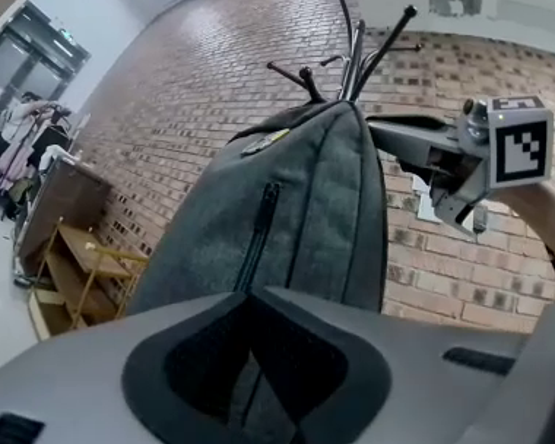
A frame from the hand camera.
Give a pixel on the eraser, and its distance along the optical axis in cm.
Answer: Eraser not visible.
